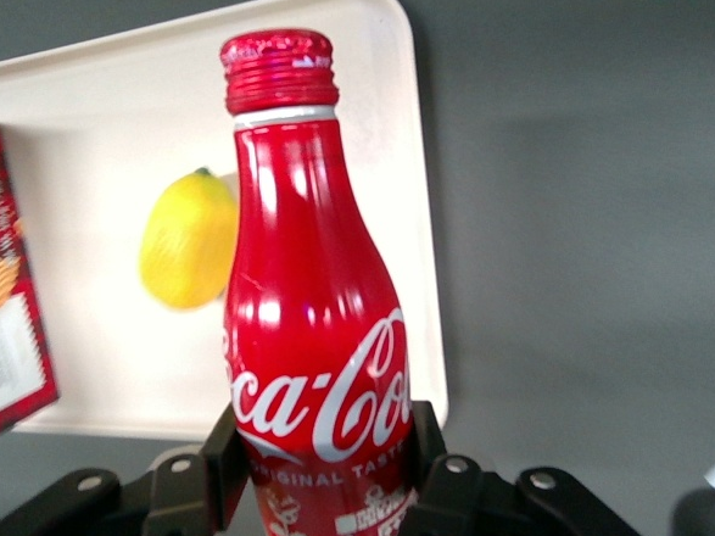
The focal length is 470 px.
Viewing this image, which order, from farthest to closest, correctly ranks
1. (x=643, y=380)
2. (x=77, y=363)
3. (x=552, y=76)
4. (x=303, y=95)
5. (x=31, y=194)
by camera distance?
(x=77, y=363), (x=31, y=194), (x=643, y=380), (x=552, y=76), (x=303, y=95)

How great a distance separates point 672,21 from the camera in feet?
0.707

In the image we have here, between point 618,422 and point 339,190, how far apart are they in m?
0.232

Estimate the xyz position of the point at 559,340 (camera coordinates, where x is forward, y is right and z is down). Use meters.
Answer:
(0.260, 0.112, 0.040)

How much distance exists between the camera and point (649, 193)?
23.3cm

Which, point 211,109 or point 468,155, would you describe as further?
point 211,109

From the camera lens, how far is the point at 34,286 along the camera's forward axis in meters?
0.333

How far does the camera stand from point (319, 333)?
116 mm

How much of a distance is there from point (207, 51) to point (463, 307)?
208 millimetres

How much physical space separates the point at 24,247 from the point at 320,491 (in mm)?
309

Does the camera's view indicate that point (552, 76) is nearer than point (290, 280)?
No

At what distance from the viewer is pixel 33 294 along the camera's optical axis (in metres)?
0.332

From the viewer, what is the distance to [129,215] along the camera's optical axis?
30.4cm

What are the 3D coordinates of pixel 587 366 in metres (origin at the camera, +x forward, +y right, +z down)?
(0.259, 0.127, 0.054)

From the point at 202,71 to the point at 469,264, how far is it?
19.0cm

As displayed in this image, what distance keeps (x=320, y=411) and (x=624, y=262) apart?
0.197m

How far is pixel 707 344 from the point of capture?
0.243 metres

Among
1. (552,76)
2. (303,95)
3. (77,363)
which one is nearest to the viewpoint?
(303,95)

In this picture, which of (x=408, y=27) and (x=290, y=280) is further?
(x=408, y=27)

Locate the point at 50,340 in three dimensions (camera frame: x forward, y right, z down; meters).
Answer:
(0.343, -0.227, 0.054)

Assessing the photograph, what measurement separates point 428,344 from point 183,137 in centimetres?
19.3

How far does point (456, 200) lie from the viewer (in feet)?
0.841

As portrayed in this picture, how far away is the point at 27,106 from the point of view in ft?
0.995
